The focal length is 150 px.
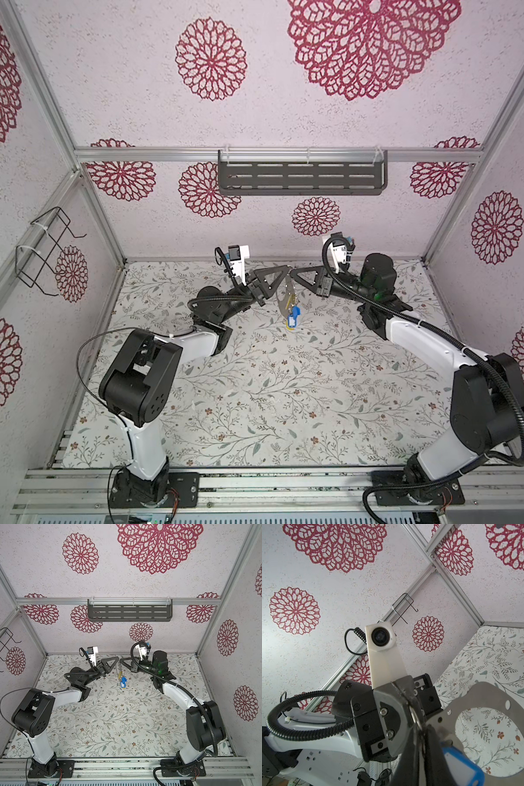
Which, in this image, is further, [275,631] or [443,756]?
[275,631]

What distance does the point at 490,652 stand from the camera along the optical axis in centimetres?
51.0

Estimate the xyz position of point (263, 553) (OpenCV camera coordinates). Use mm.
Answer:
(-444, -338, 620)

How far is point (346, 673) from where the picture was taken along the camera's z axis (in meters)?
0.73

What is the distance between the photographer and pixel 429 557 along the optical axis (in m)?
0.63

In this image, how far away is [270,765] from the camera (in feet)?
1.15

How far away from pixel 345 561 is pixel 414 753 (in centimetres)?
72.0

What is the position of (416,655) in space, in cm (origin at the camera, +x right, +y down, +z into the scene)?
(12.4, -0.1, 74.6)

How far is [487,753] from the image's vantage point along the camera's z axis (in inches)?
12.77

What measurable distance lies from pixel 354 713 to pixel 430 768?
0.12m

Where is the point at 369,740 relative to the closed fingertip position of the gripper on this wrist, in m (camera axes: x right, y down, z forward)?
(-0.041, 0.035, 0.070)

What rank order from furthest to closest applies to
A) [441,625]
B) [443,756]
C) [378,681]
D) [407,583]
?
[441,625] → [407,583] → [378,681] → [443,756]

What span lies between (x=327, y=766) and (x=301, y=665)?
1.383 feet

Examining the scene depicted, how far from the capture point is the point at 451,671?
64.9 centimetres

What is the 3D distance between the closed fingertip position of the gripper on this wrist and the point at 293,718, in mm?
329

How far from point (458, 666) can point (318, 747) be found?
545mm

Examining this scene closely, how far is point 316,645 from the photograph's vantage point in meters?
0.70

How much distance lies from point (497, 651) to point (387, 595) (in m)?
0.51

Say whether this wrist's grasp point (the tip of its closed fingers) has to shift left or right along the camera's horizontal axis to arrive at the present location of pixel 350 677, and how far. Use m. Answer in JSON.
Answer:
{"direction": "left", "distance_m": 0.204}

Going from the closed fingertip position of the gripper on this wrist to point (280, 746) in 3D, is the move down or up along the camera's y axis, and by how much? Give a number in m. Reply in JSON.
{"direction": "down", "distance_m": 0.116}

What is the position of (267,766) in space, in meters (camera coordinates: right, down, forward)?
(-0.240, 0.205, 0.353)

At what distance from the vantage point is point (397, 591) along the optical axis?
0.67 meters

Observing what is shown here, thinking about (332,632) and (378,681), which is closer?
(378,681)

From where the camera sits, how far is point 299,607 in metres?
0.67

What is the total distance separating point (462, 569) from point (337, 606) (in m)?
0.55

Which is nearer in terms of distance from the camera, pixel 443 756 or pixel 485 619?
pixel 443 756

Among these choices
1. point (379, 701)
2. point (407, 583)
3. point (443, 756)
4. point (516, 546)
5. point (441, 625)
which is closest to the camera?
point (443, 756)
